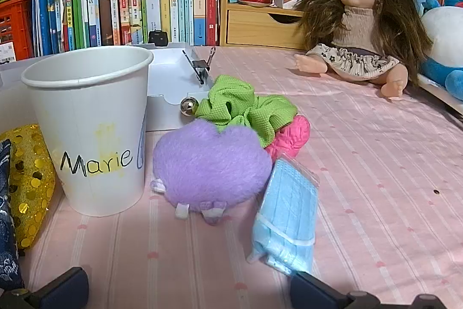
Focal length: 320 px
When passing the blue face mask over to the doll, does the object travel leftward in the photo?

no

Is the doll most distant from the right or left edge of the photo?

left

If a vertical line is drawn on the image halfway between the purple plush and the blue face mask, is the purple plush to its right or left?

left

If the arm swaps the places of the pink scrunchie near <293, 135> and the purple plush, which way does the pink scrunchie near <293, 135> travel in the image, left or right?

left

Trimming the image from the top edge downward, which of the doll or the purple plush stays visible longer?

the purple plush

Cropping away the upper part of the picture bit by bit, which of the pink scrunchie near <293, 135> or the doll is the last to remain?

the pink scrunchie

